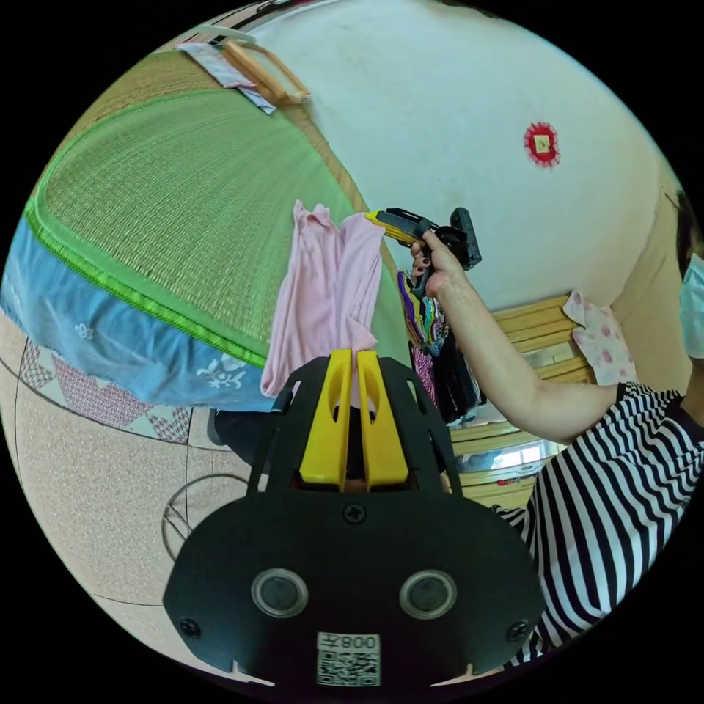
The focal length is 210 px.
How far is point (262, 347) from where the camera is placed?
273mm

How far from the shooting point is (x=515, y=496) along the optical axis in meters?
1.22

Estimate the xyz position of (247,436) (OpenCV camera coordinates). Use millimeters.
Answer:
(-297, 209, 493)

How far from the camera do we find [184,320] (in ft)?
0.57

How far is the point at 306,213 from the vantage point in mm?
417

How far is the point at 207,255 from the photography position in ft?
0.68

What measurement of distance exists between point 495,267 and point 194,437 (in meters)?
2.21

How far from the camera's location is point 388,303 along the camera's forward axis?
960 millimetres

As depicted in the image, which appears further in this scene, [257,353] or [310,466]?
[257,353]

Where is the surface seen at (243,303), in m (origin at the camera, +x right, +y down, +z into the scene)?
(-0.158, -0.078, 0.255)

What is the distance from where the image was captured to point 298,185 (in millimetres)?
413

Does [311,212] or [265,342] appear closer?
[265,342]

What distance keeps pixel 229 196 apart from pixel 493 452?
2.20m

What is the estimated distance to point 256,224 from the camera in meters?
0.28

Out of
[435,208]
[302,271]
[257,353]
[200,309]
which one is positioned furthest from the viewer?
[435,208]

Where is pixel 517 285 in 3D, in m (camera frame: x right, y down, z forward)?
(1.479, -0.680, 1.489)

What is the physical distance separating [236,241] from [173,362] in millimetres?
193

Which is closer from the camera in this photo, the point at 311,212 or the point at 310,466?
the point at 310,466

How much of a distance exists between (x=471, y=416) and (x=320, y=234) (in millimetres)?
1889

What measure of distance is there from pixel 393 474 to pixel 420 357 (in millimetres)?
1270

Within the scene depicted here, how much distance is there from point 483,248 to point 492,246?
73mm

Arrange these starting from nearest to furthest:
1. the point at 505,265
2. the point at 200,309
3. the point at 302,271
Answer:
1. the point at 200,309
2. the point at 302,271
3. the point at 505,265

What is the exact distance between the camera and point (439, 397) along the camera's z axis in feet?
4.83
